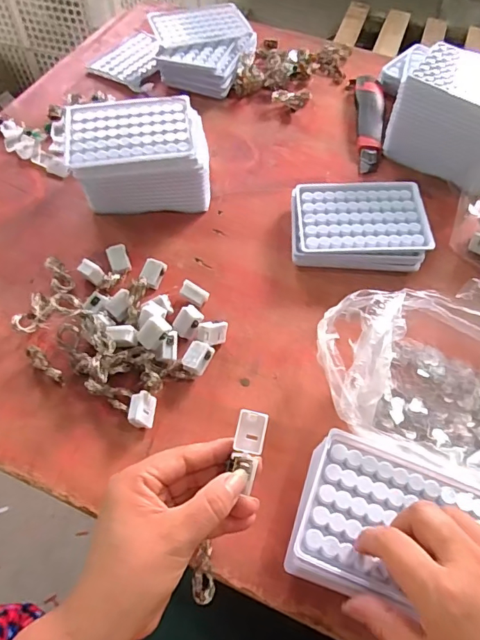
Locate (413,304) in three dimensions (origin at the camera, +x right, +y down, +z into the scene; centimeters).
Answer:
(15.1, -1.4, 40.6)

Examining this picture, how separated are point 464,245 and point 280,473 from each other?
0.319 meters

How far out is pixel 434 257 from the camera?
0.494 metres

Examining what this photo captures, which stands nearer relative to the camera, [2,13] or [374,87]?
[374,87]

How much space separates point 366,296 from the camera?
1.310ft

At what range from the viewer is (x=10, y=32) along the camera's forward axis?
3.571 ft

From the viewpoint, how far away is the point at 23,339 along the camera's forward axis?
429 millimetres

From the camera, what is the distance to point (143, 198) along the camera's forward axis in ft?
1.631

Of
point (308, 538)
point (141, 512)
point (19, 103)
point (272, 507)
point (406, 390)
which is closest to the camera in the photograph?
point (141, 512)

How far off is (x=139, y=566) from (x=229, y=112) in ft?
1.795

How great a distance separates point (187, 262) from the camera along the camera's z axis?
48.1cm

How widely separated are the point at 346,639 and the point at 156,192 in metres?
0.425

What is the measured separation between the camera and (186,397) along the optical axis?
0.404 metres

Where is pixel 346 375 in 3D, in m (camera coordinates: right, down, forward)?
(0.084, 0.043, 0.365)

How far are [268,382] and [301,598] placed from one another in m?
0.165

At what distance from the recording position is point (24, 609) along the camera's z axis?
0.291m

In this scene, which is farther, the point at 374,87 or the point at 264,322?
the point at 374,87

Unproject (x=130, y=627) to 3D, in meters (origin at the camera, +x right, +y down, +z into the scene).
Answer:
(-0.060, 0.168, 0.254)

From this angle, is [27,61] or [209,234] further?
[27,61]

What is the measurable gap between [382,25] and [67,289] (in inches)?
62.73

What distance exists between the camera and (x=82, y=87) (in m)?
0.632

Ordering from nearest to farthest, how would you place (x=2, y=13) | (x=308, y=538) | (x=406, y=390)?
(x=308, y=538)
(x=406, y=390)
(x=2, y=13)

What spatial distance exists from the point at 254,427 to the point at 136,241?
0.270 m
